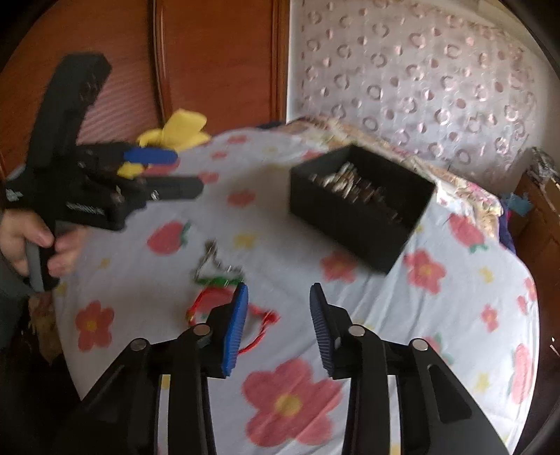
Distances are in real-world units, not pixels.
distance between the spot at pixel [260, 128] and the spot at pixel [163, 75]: 641mm.
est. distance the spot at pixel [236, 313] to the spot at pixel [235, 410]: 82mm.
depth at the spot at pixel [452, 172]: 1427mm.
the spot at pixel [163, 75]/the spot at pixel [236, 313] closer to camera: The spot at pixel [236, 313].
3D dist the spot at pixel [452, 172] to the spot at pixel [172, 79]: 2159mm.
